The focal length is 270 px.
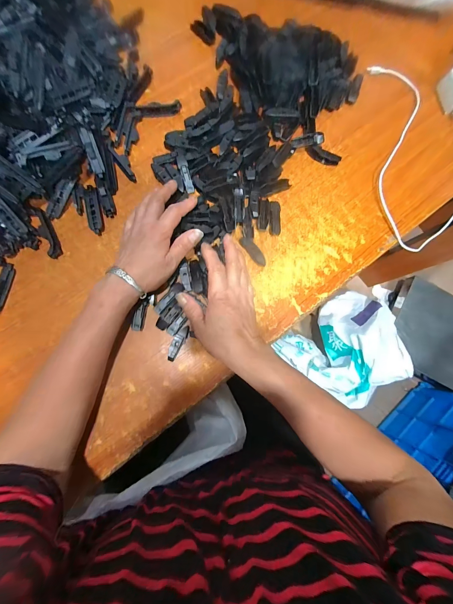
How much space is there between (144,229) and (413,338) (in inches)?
38.20

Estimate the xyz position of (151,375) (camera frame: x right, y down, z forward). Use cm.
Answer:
(-10.4, 10.2, 36.3)

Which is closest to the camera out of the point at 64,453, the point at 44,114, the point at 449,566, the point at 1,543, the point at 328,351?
the point at 449,566

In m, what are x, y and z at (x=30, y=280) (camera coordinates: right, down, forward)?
(-0.277, -0.030, 0.368)

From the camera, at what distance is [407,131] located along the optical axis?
1.483 feet

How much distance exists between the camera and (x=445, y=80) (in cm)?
44.5

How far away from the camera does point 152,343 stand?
0.369m

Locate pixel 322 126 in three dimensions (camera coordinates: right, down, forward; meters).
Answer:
(0.159, -0.292, 0.445)

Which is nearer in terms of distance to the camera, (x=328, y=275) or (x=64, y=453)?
(x=64, y=453)

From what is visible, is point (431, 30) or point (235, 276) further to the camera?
point (431, 30)

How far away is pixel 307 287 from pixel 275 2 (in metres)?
0.546

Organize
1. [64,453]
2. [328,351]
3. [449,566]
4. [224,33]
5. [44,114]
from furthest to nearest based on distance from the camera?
1. [328,351]
2. [224,33]
3. [44,114]
4. [64,453]
5. [449,566]

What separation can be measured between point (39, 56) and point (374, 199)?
50.2 cm

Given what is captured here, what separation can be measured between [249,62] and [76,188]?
1.103 feet

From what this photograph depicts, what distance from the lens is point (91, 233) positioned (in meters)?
0.384

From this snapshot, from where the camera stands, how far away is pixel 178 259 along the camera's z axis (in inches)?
13.37

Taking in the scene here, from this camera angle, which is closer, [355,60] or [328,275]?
[328,275]

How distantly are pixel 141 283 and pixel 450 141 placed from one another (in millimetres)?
558

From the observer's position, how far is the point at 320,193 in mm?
426

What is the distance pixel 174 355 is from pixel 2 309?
0.810ft

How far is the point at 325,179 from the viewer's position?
432 mm

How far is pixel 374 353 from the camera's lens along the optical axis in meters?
0.823

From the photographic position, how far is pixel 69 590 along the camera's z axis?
198 millimetres
